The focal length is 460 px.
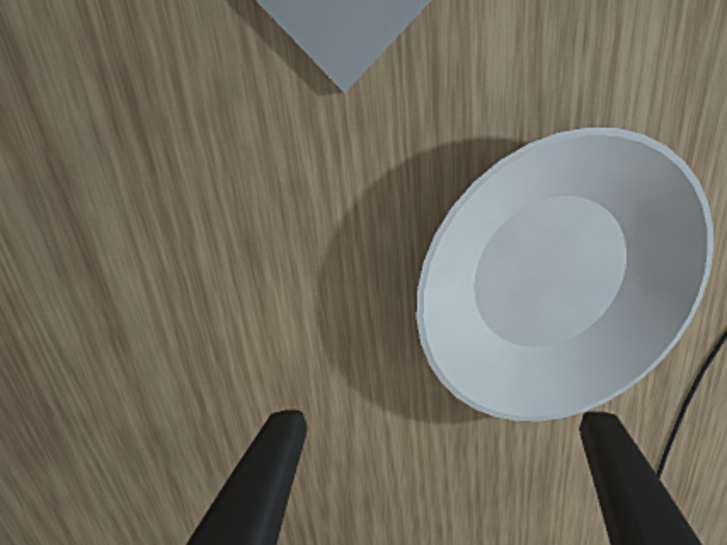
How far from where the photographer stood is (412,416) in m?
0.244

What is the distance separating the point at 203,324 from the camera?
212 mm

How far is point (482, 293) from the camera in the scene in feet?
0.701

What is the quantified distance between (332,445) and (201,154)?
15.6cm

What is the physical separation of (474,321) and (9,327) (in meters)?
0.193

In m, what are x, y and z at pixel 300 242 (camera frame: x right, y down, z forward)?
(-0.026, -0.013, 0.201)

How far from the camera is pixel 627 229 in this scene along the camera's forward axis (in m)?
0.205

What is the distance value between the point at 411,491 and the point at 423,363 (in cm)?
8.9

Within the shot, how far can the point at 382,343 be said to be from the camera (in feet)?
0.734

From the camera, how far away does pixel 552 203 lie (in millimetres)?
199

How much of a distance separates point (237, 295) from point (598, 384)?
18.3cm

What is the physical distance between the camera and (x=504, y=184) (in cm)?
18.0

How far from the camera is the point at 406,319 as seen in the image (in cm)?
22.0

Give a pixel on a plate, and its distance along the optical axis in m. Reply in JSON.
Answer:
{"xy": [564, 275], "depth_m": 0.214}

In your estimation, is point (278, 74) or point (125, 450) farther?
point (125, 450)

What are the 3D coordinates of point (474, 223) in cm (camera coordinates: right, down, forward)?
(4.7, -2.1, 18.9)
